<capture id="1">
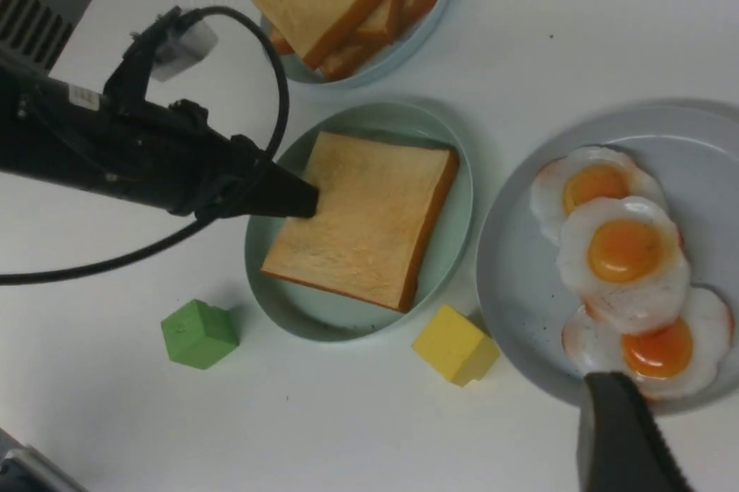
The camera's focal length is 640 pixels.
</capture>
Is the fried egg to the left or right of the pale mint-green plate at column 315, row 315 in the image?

right

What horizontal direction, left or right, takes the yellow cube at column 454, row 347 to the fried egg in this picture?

right

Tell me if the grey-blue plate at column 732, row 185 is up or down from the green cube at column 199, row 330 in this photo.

up

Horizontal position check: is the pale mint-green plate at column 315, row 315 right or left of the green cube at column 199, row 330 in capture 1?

right

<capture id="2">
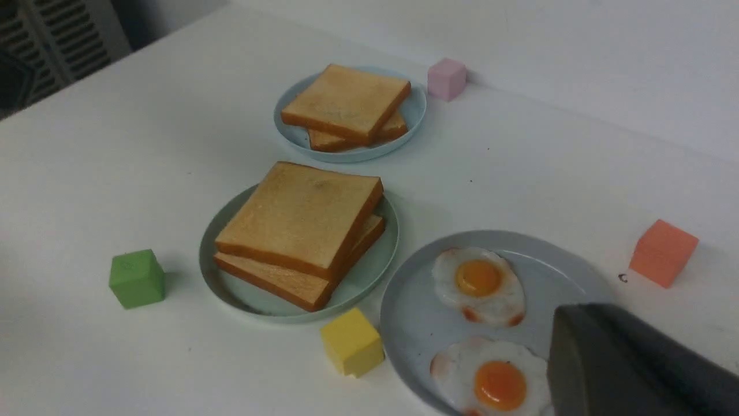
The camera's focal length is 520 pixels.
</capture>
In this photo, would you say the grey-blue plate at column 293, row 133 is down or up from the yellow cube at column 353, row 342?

up

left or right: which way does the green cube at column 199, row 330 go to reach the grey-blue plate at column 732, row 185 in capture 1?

right

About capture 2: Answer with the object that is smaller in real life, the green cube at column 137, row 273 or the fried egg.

the green cube

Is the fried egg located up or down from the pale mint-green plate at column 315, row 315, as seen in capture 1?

up

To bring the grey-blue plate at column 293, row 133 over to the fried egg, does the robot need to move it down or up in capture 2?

down

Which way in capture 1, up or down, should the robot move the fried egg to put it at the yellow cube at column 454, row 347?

down

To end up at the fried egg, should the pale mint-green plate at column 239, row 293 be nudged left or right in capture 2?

right

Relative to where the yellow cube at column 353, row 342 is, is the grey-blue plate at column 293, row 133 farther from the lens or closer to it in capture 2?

farther

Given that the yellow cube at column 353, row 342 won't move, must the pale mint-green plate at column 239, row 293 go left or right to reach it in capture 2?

right

